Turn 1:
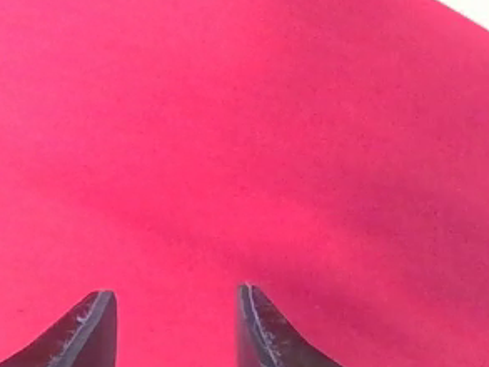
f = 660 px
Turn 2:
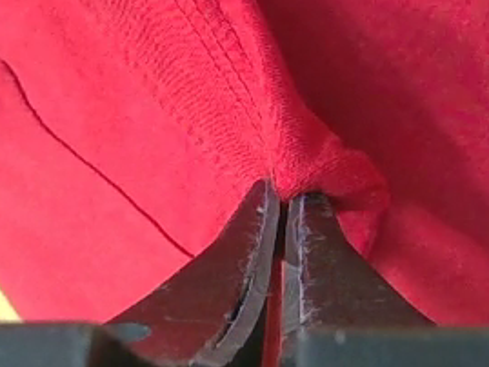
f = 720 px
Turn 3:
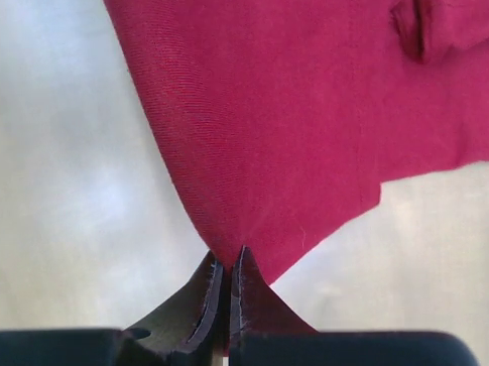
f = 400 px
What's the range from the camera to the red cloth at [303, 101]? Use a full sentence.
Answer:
In camera coordinates, the red cloth at [303, 101] has a depth of 24.2 centimeters.
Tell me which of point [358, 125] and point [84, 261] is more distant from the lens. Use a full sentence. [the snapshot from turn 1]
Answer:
Depth comparison of point [358, 125] and point [84, 261]: the farther is point [84, 261].
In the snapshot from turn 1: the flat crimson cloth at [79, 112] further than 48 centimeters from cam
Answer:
Nope.
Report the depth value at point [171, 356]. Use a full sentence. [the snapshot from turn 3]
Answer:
The distance between the camera and point [171, 356] comes out to 4.1 centimeters.
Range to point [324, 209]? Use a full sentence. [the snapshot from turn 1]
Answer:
The depth of point [324, 209] is 20.8 centimeters.
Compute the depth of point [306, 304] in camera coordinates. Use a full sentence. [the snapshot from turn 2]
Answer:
Point [306, 304] appears at a camera distance of 8.5 centimeters.
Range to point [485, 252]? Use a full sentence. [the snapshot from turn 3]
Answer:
Point [485, 252] has a depth from the camera of 29.8 centimeters.
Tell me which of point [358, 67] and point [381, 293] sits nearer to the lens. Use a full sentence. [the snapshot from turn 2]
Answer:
Measured from the camera, the closer of point [358, 67] and point [381, 293] is point [381, 293].
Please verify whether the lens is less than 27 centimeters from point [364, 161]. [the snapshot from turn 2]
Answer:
Yep.
